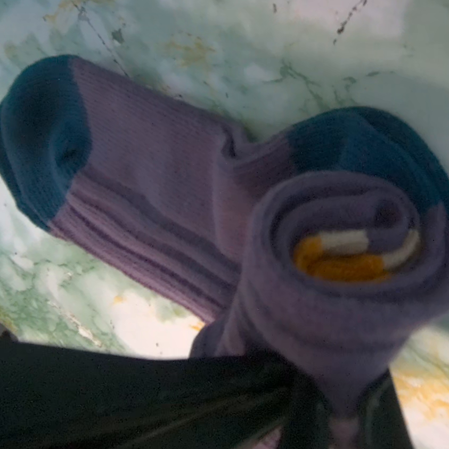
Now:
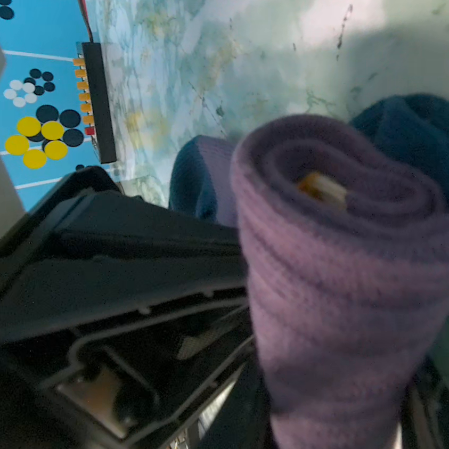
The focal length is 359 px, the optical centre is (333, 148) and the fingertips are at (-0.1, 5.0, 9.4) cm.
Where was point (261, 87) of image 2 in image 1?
[206, 32]
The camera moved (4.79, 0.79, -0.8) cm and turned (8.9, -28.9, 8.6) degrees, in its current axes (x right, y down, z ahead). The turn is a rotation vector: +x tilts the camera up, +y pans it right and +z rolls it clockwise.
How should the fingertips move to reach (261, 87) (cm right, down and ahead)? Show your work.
In image 1: (206, 32)
Lens distortion: small
Corrected for the turn = (206, 32) rotated by (-8.9, 28.9, -8.6) degrees = (383, 102)
Parallax in x = 383 − 261 = 122 px
Pixels from centre = 383 − 333 = 50 px
Depth = (focal length × move right − pixels from centre × move ahead) / parallax = (359 × 4.79 − 50 × (-0.8)) / 122 = (1719.61 − (-40)) / 122 = 1759.61 / 122 = 14.4 cm
Right of the camera = (x − centre x) × depth / focal length = (261 − 333) × 14.4 / 359 = -2.9 cm
Down from the camera = (y − centre y) × depth / focal length = (87 − 148) × 14.4 / 359 = -2.4 cm
From the fingertips = (right, down, depth) − fingertips = (-2.9, -2.4, 14.4) − (-0.1, 5.0, 9.4) = (-2.8, -7.4, 5.0) cm
Between the fingers? no
